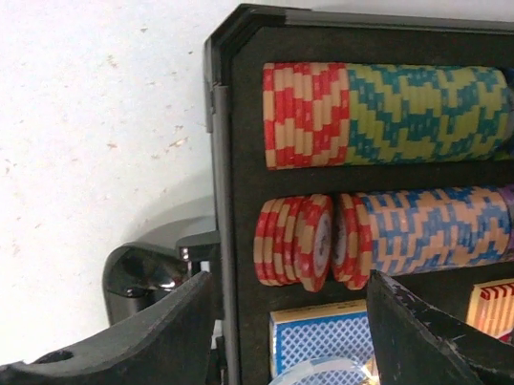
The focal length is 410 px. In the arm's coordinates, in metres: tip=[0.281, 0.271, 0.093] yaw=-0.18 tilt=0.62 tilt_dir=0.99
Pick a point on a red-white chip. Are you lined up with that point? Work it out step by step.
Red-white chip: at (312, 245)
Spot straight below the gripper: (279, 260)
Offset right in the picture ≈ 0.013 m
Offset up in the picture ≈ 0.006 m
Picture right, in the arm's axes = (cos(yaw), sin(yaw)) = (cos(-0.18), sin(-0.18)) = (0.984, -0.179)
Picture up, in the arm's axes = (-sin(yaw), cos(yaw)) = (0.179, 0.984)
Move = offset right × picture right + offset up × picture up = 0.013 × (0.984, -0.179) + 0.006 × (0.179, 0.984) = (0.014, 0.004) m
Target = tip + move = (0.281, 0.271) + (0.014, 0.004) = (0.295, 0.275) m
Distance to move = √(0.014² + 0.004²) = 0.015 m
Lined up (within 0.02 m)? 0.015 < 0.02, so yes
